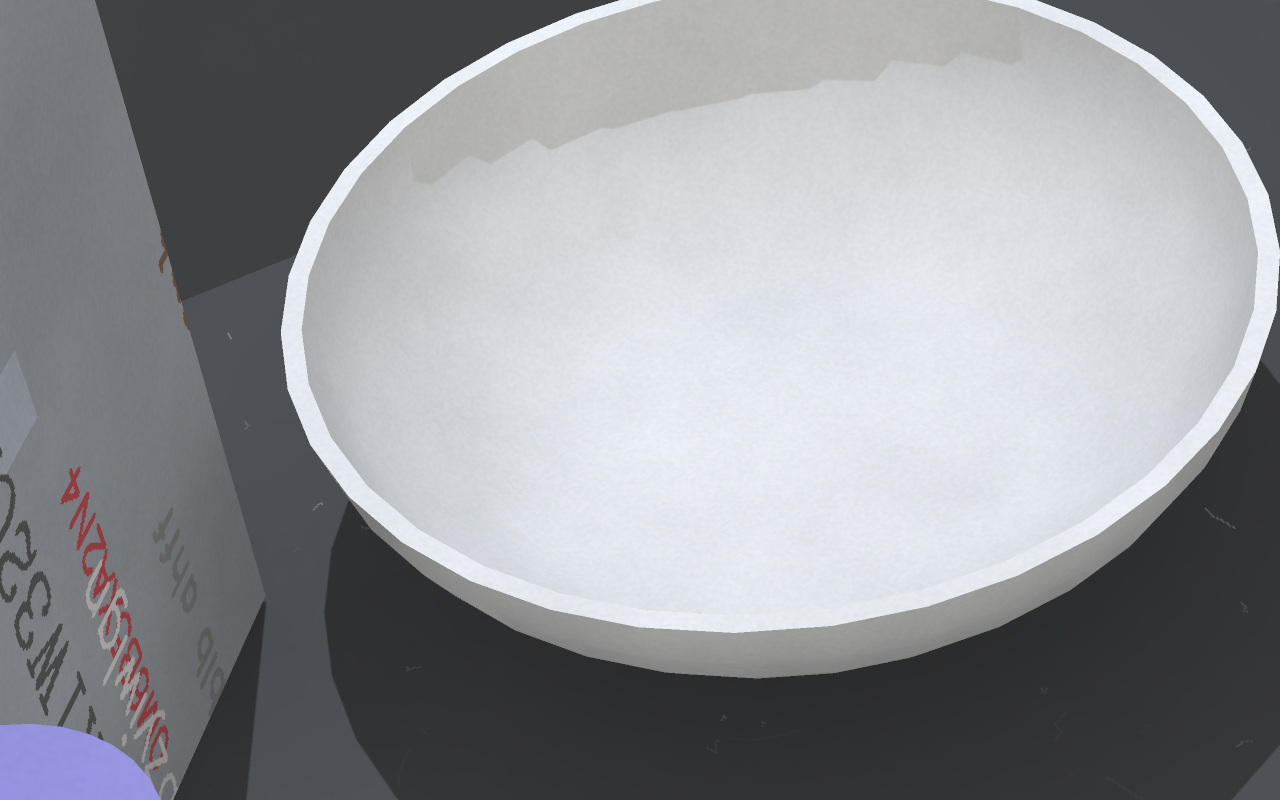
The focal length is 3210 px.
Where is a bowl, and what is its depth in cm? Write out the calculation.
Position in the image: (782, 324)
Edges: (282, 339), (1266, 339)
Size in pixels = 1266 - 282 = 984 px
Real size ≈ 13.7 cm
Depth = focal length × real size / size in pixels = 3210 × 13.7 / 984 = 44.7 cm
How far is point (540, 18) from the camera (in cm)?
93.7
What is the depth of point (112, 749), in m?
0.263
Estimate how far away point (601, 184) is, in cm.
50.7
